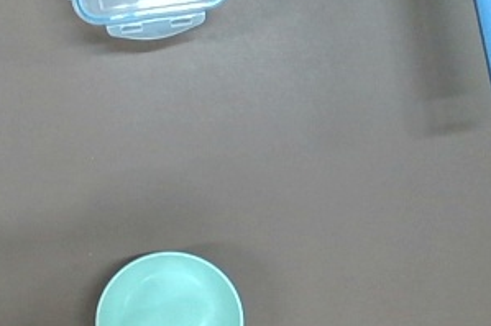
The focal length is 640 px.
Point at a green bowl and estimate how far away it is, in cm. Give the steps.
Pixel: (169, 320)
Endpoints: (96, 322), (242, 322)
Span in pixels = 242 - 96 = 146 px
True span ~ 13.9 cm
Distance from the camera = focal length * true span / span in pixels = 640 * 13.9 / 146 = 60.9 cm
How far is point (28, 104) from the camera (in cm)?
59.7
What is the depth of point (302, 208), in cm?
61.3
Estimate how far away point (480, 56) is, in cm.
59.2
